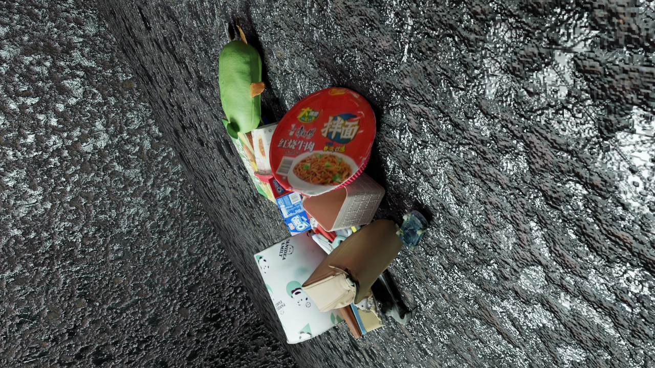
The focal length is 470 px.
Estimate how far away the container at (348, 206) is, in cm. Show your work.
Opposite edges: (314, 219), (384, 189)
Actual span ≈ 13.5 cm
Span in the image = √((384 − 314)² + (219 − 189)²) = 76 px
Distance = focal length × actual span ÷ span in the image = 470 × 13.5 ÷ 76 = 83.5 cm
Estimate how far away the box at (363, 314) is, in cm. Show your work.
Opposite edges: (362, 300), (374, 329)
Actual span ≈ 7.4 cm
Span in the image = √((374 − 362)² + (329 − 300)²) = 31 px
Distance = focal length × actual span ÷ span in the image = 470 × 7.4 ÷ 31 = 112.2 cm
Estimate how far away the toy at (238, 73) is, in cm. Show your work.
Opposite edges: (237, 21), (247, 132)
Actual span ≈ 23.9 cm
Span in the image = √((247 − 237)² + (132 − 21)²) = 111 px
Distance = focal length × actual span ÷ span in the image = 470 × 23.9 ÷ 111 = 101.2 cm
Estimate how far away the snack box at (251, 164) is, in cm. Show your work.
Opposite edges: (238, 132), (272, 202)
Actual span ≈ 19.5 cm
Span in the image = √((272 − 238)² + (202 − 132)²) = 78 px
Distance = focal length × actual span ÷ span in the image = 470 × 19.5 ÷ 78 = 117.5 cm
